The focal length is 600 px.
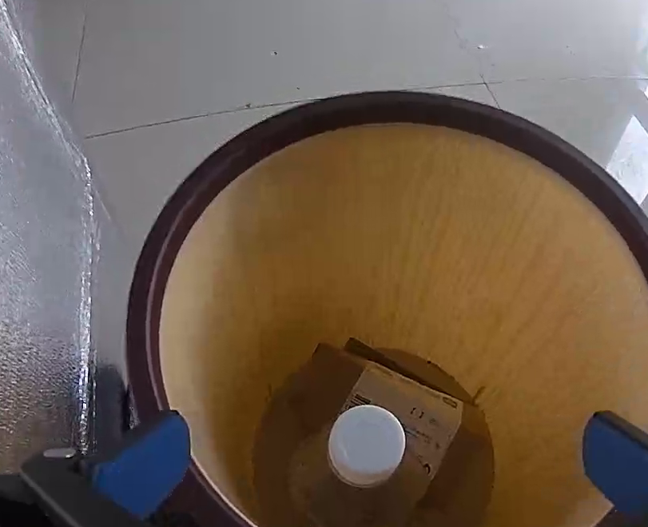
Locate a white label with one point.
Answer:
[412, 414]

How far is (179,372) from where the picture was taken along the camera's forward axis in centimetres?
24.9

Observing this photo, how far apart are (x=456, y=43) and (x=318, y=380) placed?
0.97 metres

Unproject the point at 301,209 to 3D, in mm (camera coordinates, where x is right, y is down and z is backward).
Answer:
(-13, -30, -336)

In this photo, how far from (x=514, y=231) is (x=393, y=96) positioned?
3.96 inches

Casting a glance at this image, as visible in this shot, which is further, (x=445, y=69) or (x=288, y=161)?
(x=445, y=69)

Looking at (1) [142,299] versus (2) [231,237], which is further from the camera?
(2) [231,237]

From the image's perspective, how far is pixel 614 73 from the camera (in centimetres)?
113.8

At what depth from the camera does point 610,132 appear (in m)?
1.03

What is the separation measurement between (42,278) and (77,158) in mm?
141

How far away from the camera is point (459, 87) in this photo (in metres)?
1.07

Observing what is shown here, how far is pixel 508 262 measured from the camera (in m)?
0.33

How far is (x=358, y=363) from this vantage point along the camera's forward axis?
0.39 meters

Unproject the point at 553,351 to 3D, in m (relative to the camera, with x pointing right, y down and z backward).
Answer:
(0.126, 0.049, -0.310)

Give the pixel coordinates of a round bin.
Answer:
(308, 114)

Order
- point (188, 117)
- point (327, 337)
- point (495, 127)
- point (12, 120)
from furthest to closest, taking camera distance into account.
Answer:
point (188, 117) > point (327, 337) > point (12, 120) > point (495, 127)

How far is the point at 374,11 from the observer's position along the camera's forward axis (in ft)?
3.96

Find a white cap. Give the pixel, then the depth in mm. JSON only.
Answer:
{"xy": [366, 446], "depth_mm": 239}

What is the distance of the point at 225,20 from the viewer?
117.6 centimetres

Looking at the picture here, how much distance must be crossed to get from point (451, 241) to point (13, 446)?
0.892 feet
